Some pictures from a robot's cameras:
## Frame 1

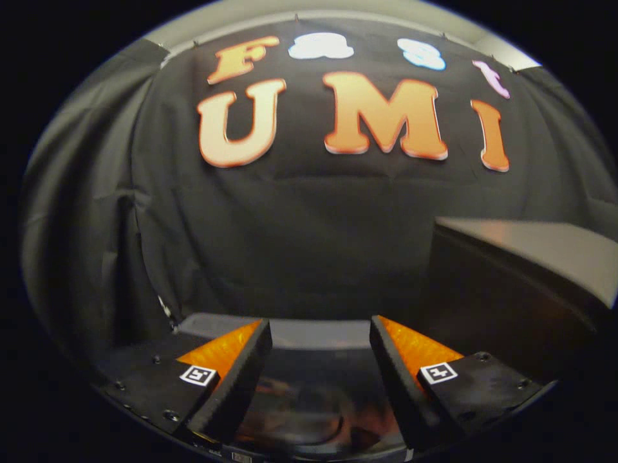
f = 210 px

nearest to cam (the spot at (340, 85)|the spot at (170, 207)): the spot at (340, 85)
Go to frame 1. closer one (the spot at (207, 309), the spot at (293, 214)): the spot at (293, 214)
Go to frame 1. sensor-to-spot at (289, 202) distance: 57.2 cm
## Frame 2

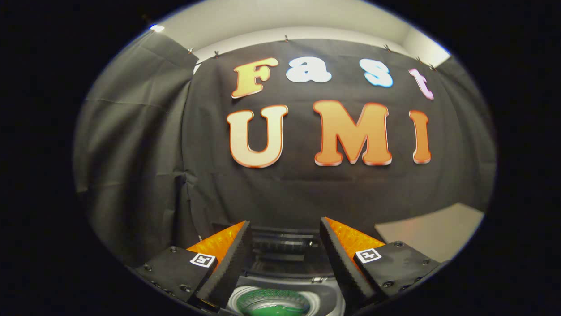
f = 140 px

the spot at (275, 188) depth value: 63.3 cm
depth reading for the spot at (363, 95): 54.9 cm
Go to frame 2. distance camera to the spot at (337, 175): 57.0 cm
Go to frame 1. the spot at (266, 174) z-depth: 56.5 cm
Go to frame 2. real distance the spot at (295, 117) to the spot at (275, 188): 37.3 cm
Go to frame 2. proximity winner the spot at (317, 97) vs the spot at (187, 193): the spot at (317, 97)
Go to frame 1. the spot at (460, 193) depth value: 49.4 cm
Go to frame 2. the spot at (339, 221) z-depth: 55.5 cm
